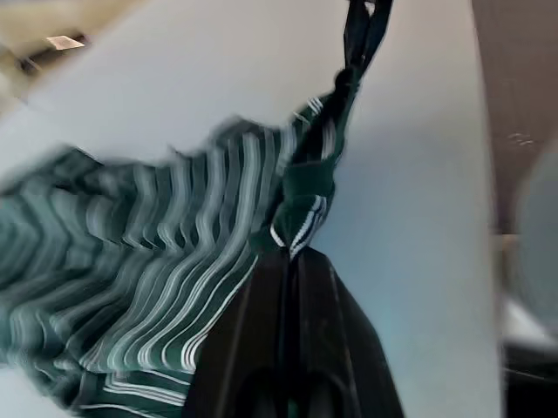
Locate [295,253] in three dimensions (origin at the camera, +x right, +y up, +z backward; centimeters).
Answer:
(0.3, -0.9, -8.3)

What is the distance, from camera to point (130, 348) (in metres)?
0.175

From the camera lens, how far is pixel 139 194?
23.5cm

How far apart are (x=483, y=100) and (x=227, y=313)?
35.5 centimetres

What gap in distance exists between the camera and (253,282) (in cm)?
7.0

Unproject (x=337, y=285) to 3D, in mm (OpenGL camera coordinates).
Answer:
(14, -16, -70)

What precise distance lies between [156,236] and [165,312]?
0.216 feet

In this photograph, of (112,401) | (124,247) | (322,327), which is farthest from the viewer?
(124,247)

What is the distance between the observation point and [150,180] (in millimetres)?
237

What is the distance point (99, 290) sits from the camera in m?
0.208

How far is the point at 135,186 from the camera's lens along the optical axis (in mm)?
237

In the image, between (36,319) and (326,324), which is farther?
(36,319)

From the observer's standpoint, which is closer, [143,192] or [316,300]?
[316,300]

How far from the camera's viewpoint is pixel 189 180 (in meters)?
0.236

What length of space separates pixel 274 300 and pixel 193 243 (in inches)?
6.45

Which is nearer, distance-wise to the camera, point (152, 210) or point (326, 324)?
point (326, 324)

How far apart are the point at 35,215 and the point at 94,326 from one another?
12.8 centimetres

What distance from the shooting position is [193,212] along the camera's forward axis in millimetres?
223

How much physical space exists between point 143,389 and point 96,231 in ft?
0.444

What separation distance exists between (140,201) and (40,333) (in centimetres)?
11.9

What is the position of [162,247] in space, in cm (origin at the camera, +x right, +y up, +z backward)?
(-10.0, -1.7, -21.6)

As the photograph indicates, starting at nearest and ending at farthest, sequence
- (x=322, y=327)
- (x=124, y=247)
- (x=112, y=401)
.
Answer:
(x=322, y=327) < (x=112, y=401) < (x=124, y=247)

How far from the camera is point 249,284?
2.74 inches
